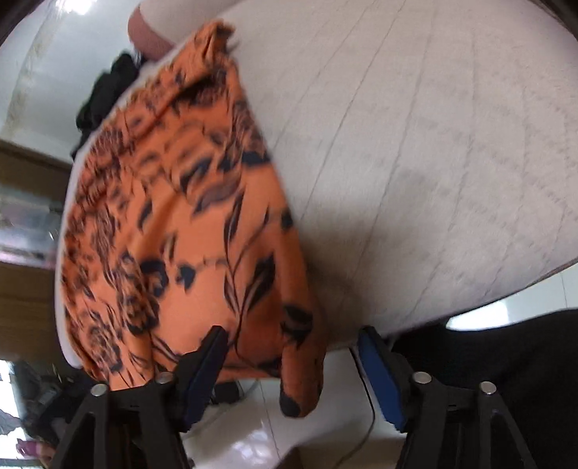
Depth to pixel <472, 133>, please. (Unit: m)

Its depth is about 0.091 meters.

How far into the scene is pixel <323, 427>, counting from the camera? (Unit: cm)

Pixel <323, 427> sits about 48.5 centimeters away.

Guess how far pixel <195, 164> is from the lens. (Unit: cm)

Close to 16.1 centimeters.

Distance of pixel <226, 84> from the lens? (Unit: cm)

About 18.5 centimeters.

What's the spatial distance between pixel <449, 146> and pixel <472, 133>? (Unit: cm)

Roughly 1.8 centimeters.

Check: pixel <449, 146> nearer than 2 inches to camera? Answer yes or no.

no

